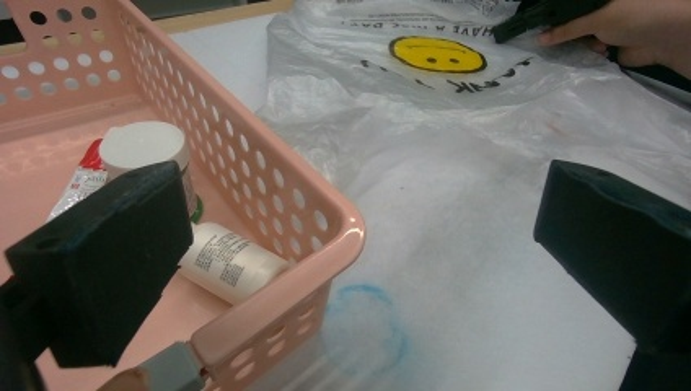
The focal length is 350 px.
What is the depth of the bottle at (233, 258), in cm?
16.4
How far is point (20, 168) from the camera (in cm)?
23.2
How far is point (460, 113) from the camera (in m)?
0.339
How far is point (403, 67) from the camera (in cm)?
39.0
